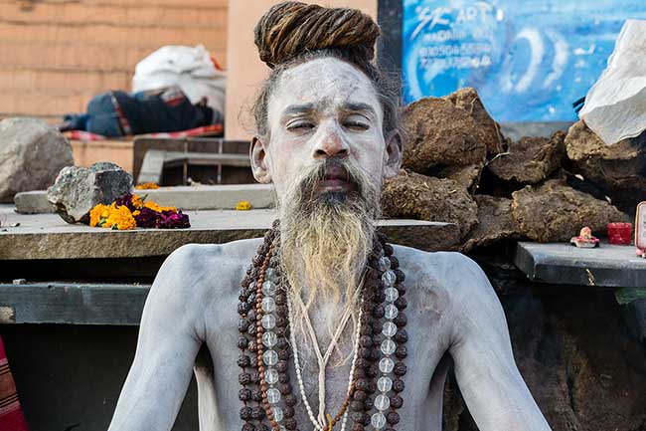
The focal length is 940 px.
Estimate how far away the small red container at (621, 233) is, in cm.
365.8
